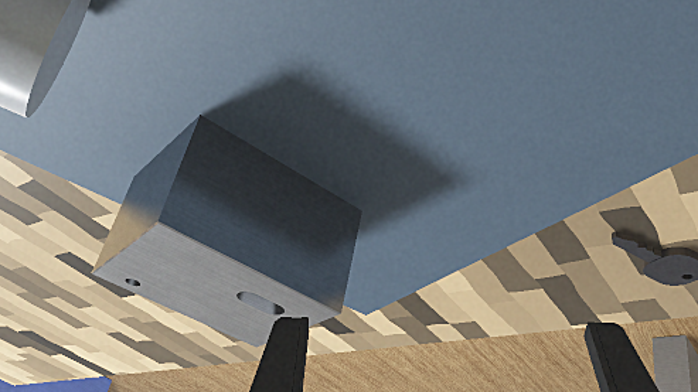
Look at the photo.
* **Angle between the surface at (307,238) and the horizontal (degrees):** 90°
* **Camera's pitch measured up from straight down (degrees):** 56°
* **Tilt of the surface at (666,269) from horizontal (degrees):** 0°
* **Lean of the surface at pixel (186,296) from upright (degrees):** 90°
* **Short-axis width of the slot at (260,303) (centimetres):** 1.0 centimetres
